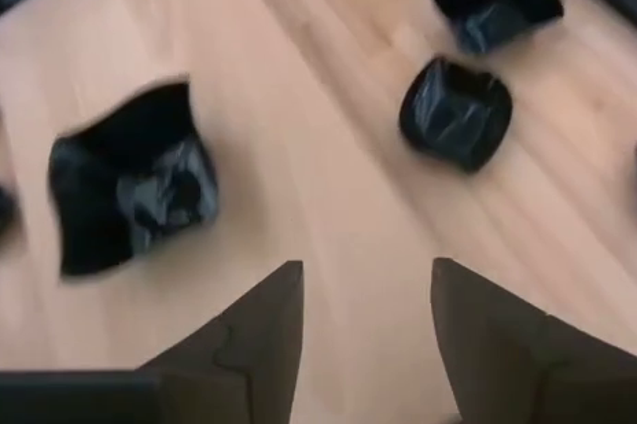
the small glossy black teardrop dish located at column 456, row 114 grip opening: 8.3cm.
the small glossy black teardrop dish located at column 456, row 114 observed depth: 35.6cm.
